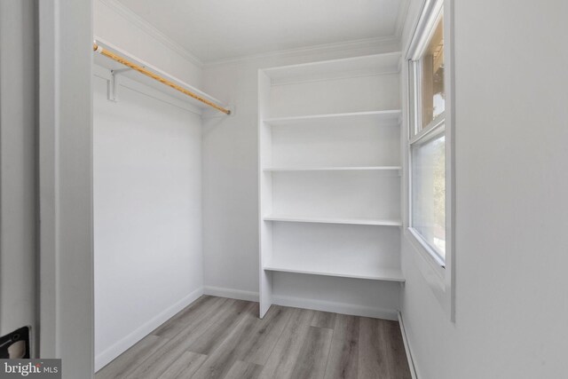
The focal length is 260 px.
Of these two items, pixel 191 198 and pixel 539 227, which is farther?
pixel 191 198

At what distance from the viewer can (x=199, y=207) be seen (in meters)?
2.83

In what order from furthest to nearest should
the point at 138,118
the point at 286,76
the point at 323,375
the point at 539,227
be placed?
the point at 286,76 > the point at 138,118 > the point at 323,375 > the point at 539,227

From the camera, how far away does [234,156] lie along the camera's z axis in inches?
108

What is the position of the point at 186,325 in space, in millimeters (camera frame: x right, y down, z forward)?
(-859, 1200, 2266)

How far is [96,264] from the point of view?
5.70 feet

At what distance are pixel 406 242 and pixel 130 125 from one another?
2.31 meters

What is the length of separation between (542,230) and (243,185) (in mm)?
2419

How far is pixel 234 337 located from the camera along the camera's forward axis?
81.6 inches

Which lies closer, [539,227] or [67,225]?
[67,225]

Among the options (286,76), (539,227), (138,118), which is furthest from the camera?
(286,76)

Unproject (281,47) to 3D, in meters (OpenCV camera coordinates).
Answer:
(-0.02, -1.40, 2.52)

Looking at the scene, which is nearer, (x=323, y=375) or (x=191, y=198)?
(x=323, y=375)

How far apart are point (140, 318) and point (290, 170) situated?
5.80 feet

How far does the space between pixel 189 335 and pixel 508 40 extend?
2534 mm

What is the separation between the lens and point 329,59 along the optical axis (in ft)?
8.18

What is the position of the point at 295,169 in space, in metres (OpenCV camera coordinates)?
(0.10, -0.17, 2.30)

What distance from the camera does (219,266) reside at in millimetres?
2826

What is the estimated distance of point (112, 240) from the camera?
1850 mm

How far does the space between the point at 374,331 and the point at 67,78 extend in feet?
8.09

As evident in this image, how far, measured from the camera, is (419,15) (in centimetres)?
141

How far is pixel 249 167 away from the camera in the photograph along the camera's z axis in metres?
2.70

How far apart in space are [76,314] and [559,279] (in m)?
0.84
